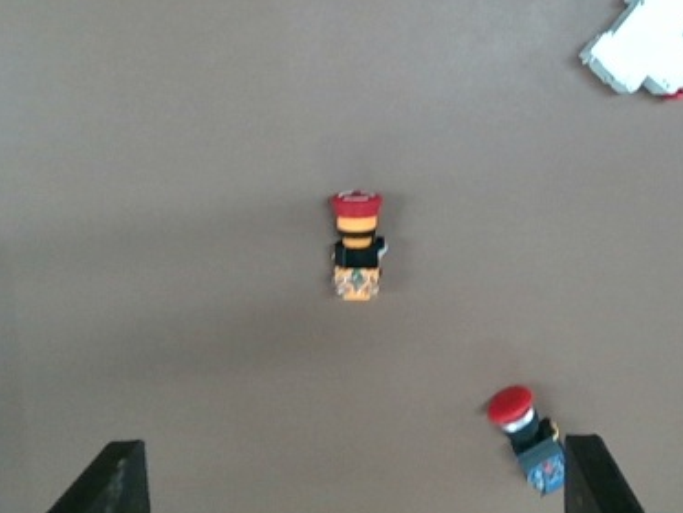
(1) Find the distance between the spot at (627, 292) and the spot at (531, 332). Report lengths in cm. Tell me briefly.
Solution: Estimated: 8.0cm.
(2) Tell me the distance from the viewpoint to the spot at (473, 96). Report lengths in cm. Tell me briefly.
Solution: The depth is 51.8cm.
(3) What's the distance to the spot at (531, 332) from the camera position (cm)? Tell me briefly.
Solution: 55.1cm.
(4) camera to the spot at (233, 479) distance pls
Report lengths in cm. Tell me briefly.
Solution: I'd estimate 59.6cm.
